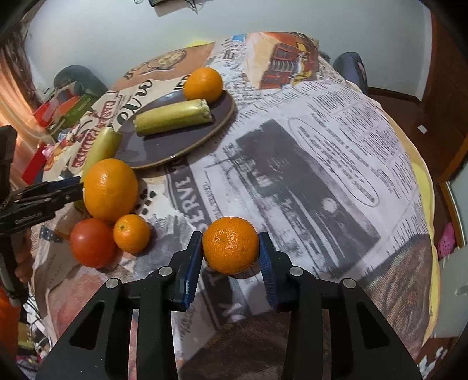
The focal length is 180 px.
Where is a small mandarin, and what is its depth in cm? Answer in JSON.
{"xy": [230, 245], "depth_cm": 9.9}
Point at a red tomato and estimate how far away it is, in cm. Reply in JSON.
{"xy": [92, 243], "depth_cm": 11.8}
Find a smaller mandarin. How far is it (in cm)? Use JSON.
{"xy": [132, 233], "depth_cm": 12.9}
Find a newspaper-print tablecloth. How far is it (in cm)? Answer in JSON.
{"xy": [322, 140], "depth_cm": 16.9}
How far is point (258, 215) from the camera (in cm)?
14.3
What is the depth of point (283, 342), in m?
0.09
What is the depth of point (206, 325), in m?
0.10
